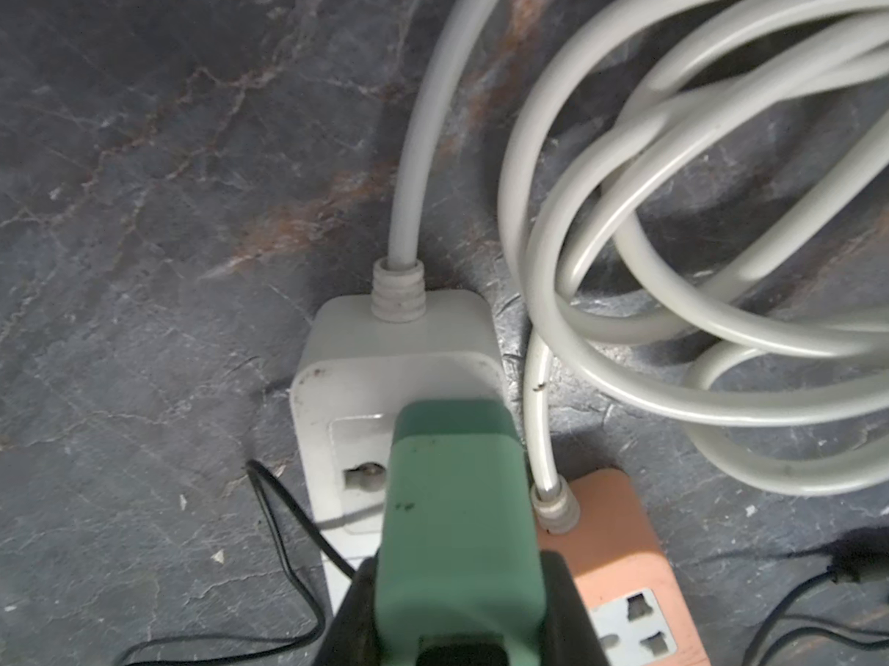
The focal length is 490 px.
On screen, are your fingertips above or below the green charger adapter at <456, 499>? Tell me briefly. The fingertips appear below the green charger adapter at <456, 499> in the picture.
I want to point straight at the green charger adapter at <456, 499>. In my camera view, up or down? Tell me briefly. Direction: up.
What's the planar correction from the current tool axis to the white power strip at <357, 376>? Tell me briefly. I'd say 0.022 metres left and 0.029 metres up.
